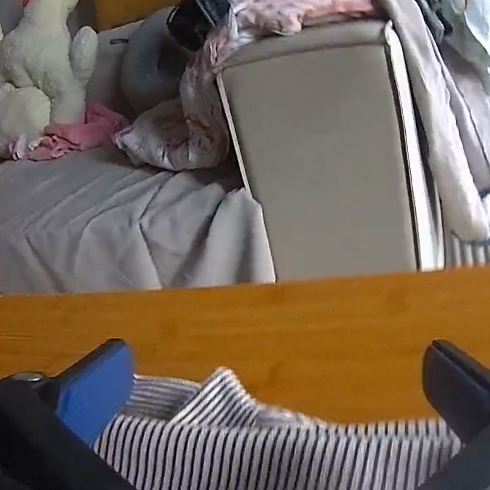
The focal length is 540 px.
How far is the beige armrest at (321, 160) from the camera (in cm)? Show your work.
Actual span ≈ 24.8 cm
Opposite edges: (245, 179), (418, 137)
Span in pixels = √((418 − 245)² + (179 − 137)²) = 178 px
Depth = focal length × actual span / span in pixels = 540 × 24.8 / 178 = 75.2 cm
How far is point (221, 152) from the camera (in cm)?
85.8
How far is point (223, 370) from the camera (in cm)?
25.4
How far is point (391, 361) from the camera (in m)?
0.286
